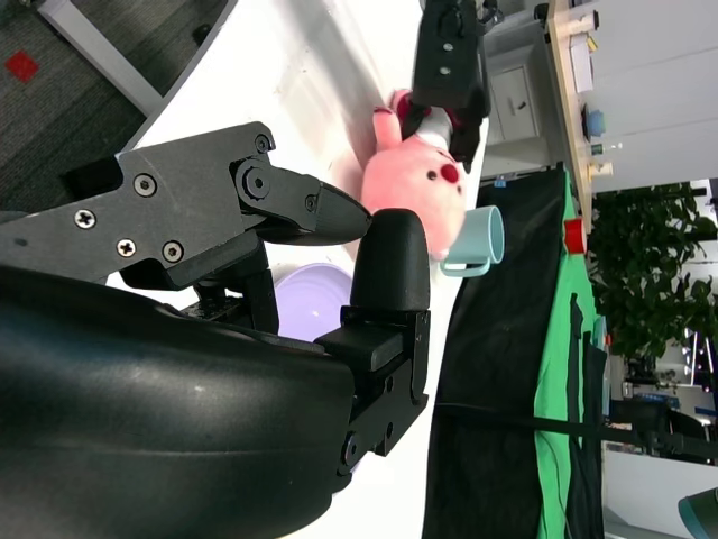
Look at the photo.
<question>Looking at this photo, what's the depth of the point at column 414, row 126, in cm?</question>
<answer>48.1 centimeters</answer>
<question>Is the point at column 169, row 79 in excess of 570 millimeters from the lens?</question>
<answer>yes</answer>
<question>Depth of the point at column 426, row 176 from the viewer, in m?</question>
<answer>0.420 meters</answer>
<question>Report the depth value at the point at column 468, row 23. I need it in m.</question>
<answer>0.359 meters</answer>
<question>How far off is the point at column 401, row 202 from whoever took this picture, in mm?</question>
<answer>422 millimeters</answer>
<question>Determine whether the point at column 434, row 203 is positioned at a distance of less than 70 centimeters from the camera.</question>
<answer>yes</answer>
